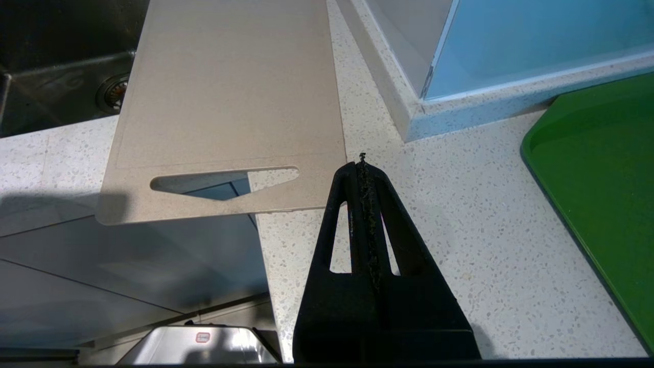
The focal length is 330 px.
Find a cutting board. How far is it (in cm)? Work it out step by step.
Pixel: (230, 108)
Edge pixels: (121, 113), (337, 96)
Apparent size = √((337 - 121)² + (113 - 96)²) = 217 px
True size ≈ 24.4 cm
Depth = focal length · true size / apparent size = 330 · 24.4 / 217 = 37.1 cm
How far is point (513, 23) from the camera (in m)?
0.255
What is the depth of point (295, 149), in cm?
34.5
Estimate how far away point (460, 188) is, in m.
0.326
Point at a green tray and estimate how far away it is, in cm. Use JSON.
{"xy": [586, 148], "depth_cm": 34.7}
